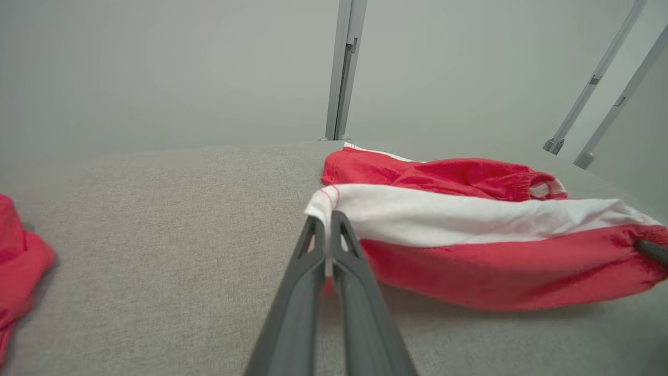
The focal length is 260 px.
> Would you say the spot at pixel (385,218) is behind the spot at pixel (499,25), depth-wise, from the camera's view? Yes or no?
No
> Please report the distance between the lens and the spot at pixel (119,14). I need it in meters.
0.471 meters
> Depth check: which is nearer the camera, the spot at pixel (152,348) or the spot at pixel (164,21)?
The spot at pixel (152,348)
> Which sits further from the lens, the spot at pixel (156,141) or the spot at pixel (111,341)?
The spot at pixel (156,141)
